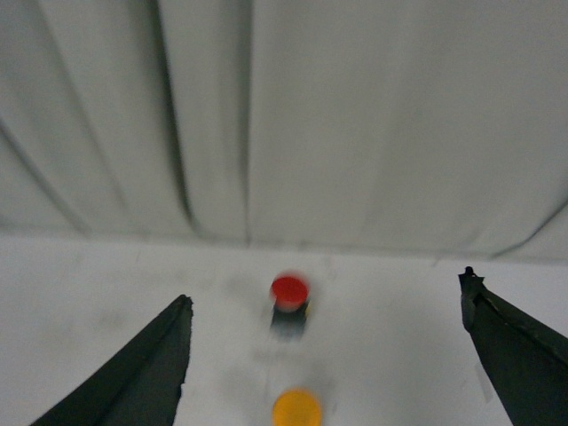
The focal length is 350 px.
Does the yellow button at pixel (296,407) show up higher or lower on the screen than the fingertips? lower
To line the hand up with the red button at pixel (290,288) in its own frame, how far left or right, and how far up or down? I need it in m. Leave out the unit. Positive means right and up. [-0.003, -0.157]
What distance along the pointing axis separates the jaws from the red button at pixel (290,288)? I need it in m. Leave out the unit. 0.181
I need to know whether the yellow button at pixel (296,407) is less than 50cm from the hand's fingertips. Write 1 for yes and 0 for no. 1
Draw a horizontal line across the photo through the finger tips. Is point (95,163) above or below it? above
